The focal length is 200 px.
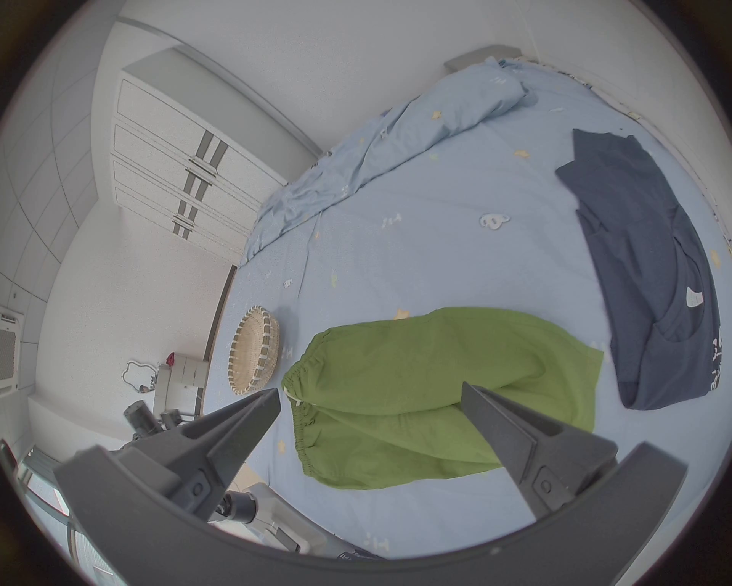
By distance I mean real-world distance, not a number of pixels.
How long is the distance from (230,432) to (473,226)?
388mm

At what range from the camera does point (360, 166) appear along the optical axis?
1.888 ft

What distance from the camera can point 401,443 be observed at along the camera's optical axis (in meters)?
0.21

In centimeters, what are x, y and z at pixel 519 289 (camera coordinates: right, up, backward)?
(21.6, 0.6, -23.3)

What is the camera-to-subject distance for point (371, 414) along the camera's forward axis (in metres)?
0.25

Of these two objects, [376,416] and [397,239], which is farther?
[397,239]

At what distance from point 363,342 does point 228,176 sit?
4.990ft

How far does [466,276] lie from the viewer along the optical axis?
0.952 ft

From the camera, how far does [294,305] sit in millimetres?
561

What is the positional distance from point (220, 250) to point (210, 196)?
852 mm

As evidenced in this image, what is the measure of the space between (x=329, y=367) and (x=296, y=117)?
68.61 inches

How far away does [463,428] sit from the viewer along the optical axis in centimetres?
16.9

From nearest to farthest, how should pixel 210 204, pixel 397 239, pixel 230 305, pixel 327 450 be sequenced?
pixel 327 450 < pixel 397 239 < pixel 230 305 < pixel 210 204

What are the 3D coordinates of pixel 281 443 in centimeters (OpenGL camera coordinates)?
(-20.8, -36.8, -39.3)

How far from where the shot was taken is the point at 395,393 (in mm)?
234

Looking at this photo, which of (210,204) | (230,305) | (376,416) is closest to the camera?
(376,416)

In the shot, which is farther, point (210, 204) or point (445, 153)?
point (210, 204)

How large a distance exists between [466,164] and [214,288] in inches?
156.09

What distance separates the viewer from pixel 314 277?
552mm

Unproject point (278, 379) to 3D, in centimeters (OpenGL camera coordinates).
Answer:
(-23.3, -22.9, -47.8)

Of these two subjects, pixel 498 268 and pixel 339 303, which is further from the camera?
pixel 339 303

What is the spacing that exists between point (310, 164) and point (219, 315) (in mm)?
3115

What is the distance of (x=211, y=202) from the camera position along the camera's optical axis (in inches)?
50.29
